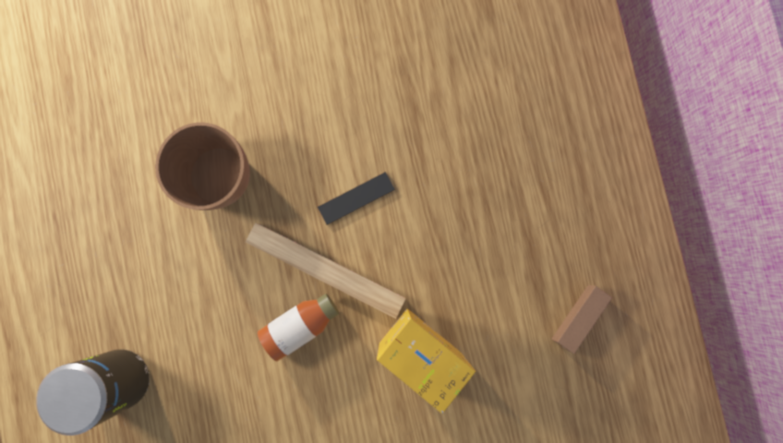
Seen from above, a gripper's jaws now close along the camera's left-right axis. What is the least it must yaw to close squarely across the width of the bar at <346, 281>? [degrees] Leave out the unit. 63
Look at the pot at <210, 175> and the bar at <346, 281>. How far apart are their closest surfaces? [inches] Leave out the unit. 1.4
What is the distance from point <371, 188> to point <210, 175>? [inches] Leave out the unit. 8.2
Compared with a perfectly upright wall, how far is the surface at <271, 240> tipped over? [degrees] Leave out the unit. 90
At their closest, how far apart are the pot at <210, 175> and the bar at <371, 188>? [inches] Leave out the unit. 3.5
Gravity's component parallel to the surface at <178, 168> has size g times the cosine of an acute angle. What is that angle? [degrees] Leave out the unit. 12
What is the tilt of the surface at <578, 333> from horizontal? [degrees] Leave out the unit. 0
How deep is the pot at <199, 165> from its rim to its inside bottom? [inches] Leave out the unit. 2.8
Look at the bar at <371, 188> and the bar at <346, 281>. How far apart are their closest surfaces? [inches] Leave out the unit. 1.5
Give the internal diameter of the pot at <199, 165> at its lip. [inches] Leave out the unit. 3.7
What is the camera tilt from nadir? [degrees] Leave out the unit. 5
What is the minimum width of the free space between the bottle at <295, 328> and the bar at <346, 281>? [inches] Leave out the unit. 0.4
